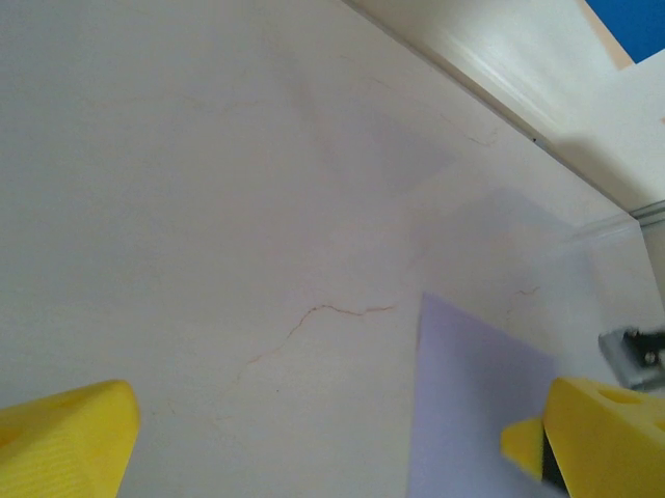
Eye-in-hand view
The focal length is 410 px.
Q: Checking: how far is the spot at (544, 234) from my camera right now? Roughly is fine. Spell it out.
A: nineteen inches
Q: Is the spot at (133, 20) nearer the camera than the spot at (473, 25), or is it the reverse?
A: the spot at (133, 20)
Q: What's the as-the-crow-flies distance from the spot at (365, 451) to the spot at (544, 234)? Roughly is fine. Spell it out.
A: fourteen inches
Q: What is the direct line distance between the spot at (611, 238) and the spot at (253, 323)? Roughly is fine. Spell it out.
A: twenty-five inches
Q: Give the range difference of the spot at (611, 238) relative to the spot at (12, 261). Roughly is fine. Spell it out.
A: eighteen inches
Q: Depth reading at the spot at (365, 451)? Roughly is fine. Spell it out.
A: ten inches
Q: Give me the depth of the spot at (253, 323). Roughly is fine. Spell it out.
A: nine inches
